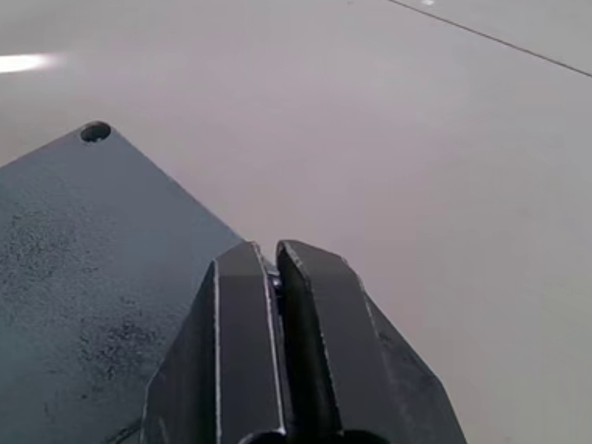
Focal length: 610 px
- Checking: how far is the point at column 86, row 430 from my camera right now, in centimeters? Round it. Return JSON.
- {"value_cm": 10}
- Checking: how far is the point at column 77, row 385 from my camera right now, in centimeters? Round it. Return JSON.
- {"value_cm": 10}
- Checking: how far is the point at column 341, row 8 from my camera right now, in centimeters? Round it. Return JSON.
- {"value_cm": 29}
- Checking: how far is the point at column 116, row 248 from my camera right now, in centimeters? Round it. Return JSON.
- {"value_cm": 12}
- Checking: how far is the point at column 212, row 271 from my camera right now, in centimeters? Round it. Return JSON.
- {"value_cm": 9}
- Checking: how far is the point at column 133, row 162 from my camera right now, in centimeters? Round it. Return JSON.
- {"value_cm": 14}
